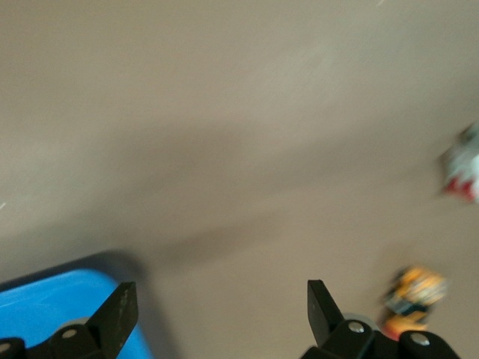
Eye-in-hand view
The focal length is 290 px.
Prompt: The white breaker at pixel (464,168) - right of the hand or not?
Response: yes

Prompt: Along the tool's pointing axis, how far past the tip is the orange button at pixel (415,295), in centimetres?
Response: I'd say 12.1 cm.

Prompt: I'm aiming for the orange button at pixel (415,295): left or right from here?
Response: Right, that's it.

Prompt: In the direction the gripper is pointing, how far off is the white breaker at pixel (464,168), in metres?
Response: 0.113 m or so.

